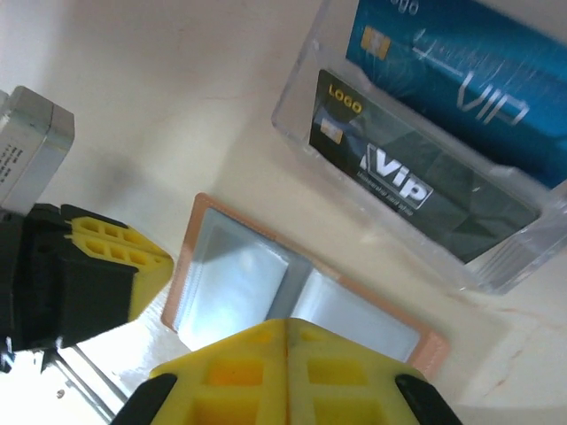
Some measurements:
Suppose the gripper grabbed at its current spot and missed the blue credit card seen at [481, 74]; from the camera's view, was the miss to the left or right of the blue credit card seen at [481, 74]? Left.
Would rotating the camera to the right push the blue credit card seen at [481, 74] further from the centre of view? No.
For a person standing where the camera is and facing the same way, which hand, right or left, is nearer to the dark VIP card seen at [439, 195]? Right.
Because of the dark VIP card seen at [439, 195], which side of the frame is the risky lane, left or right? Right.
